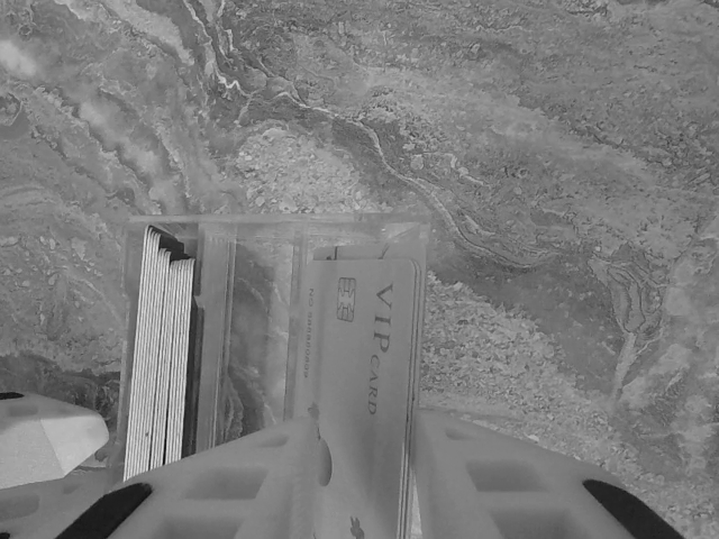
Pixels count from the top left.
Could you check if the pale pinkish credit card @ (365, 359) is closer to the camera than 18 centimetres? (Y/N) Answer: Y
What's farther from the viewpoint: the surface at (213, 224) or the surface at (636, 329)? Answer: surface at (213, 224)
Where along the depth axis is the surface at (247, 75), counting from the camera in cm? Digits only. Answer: 18.3
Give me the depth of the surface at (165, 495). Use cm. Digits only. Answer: 6.2
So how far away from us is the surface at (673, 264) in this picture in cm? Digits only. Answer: 14.2
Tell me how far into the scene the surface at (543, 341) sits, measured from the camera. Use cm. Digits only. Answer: 15.1
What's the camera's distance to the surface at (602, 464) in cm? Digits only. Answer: 14.5
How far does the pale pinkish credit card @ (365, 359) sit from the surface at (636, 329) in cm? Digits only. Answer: 9.7
